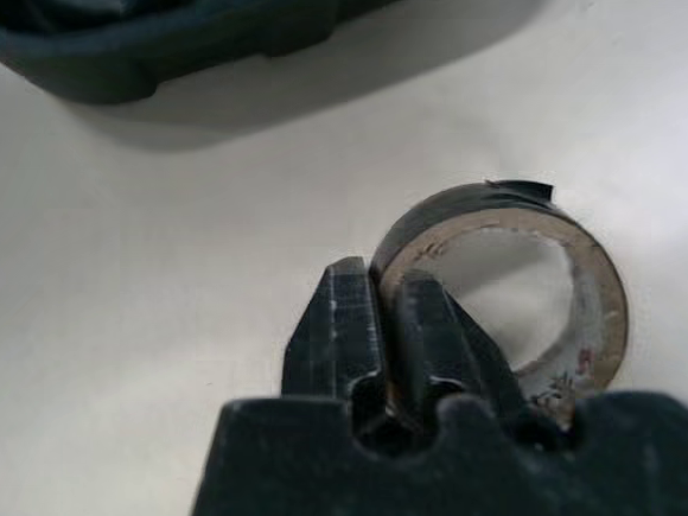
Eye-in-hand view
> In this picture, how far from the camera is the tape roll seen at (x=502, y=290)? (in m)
0.107 metres
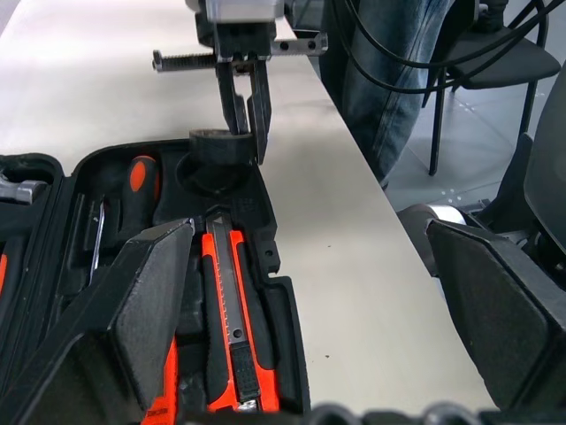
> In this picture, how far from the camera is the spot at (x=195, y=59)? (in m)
0.255 metres
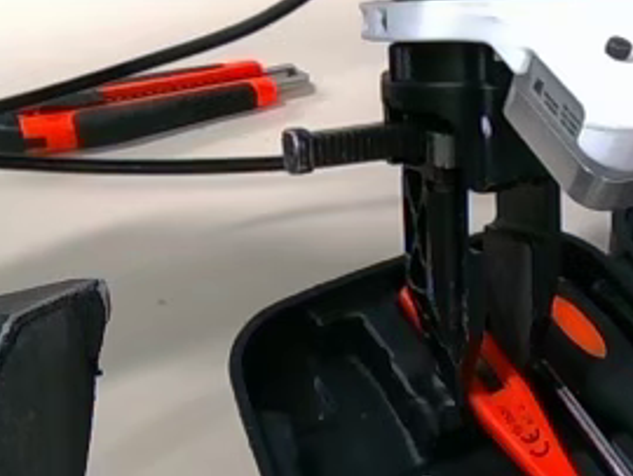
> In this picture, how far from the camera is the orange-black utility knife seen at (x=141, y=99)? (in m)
0.425 metres
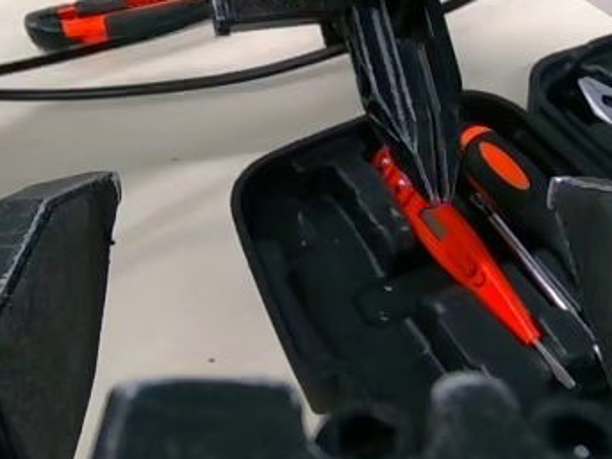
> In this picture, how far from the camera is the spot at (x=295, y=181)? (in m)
0.296 metres
